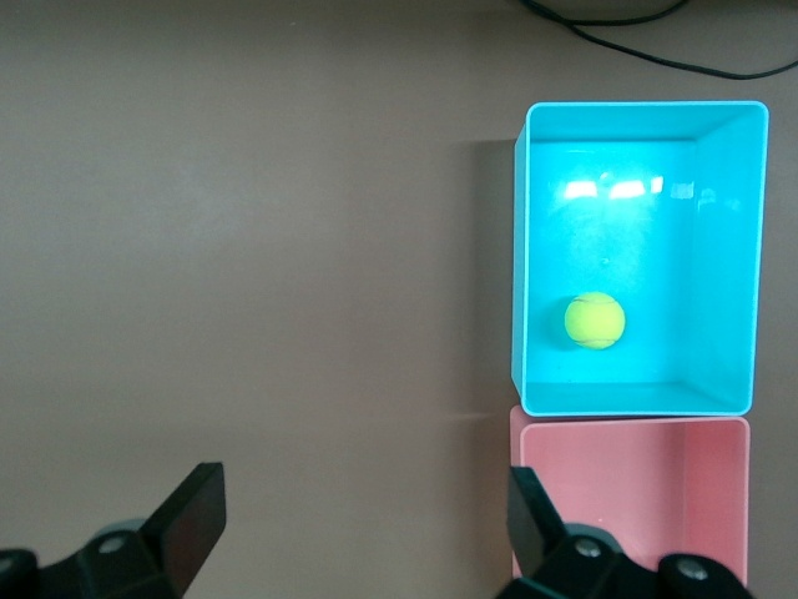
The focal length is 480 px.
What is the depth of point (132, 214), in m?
0.597
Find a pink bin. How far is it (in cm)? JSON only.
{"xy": [630, 437], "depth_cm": 60.2}
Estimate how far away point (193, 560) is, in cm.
12.7
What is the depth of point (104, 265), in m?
0.603
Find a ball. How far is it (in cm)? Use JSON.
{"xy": [595, 320], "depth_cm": 53.4}
